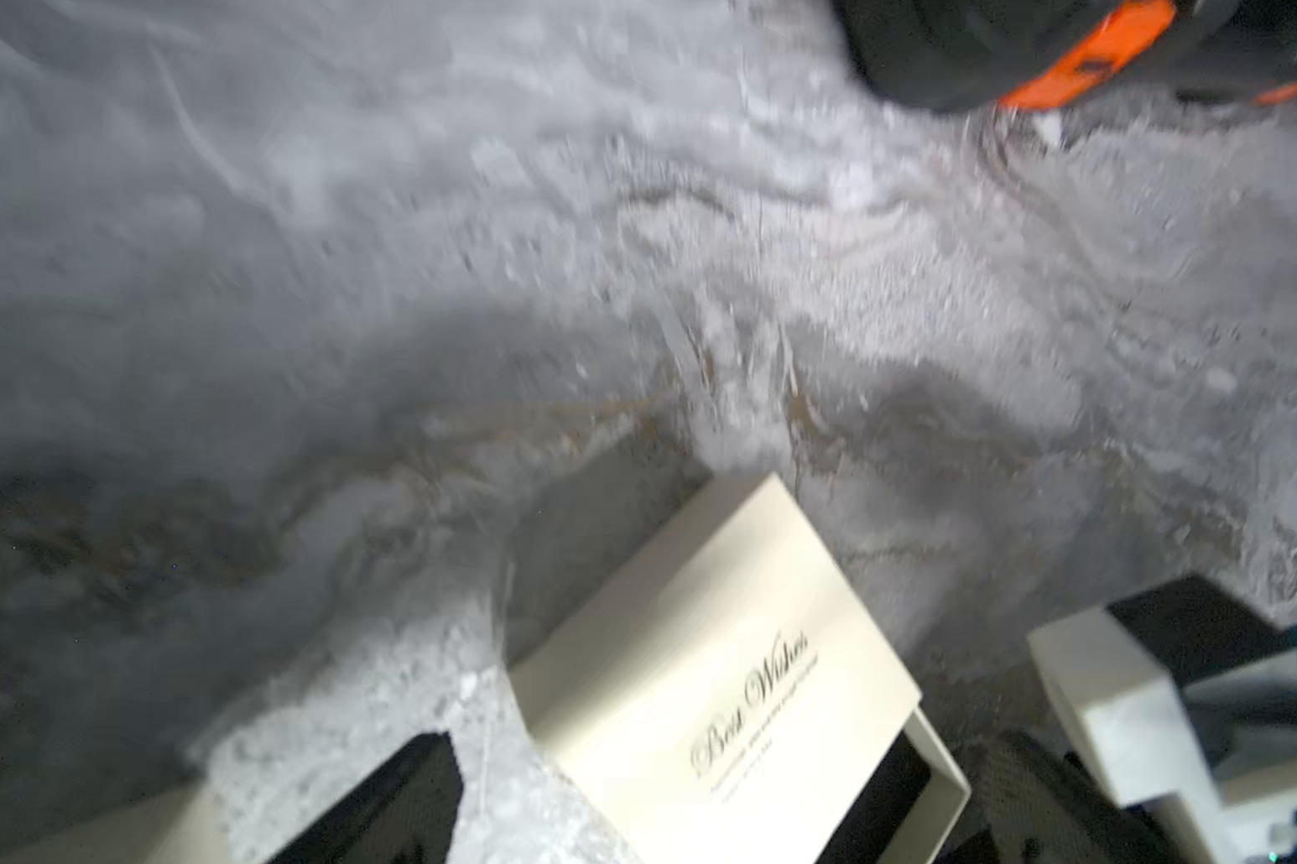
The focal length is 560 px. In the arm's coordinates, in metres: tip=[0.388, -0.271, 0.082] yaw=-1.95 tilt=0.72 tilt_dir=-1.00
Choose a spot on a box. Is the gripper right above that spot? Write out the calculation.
Box: pixel (717, 697)
Where the gripper would land: (654, 701)
Gap right in the image ≈ 0.017 m
Gap up in the image ≈ -0.001 m
Image right, in the arm's axes = (cos(yaw), sin(yaw)) = (cos(-1.95), sin(-1.95)) = (-0.370, -0.929)
Image up, in the arm's axes = (-sin(yaw), cos(yaw)) = (0.929, -0.370)
Move = gap right · image right + gap up · image up = 0.017 · (-0.370, -0.929) + (-0.001) · (0.929, -0.370) = (-0.007, -0.015) m
New position = tip + move = (0.388, -0.271) + (-0.007, -0.015) = (0.381, -0.286) m
Distance to move = √((-0.007)² + (-0.015)²) = 0.017 m
Lined up (within 0.02 m)? 0.017 < 0.02, so yes
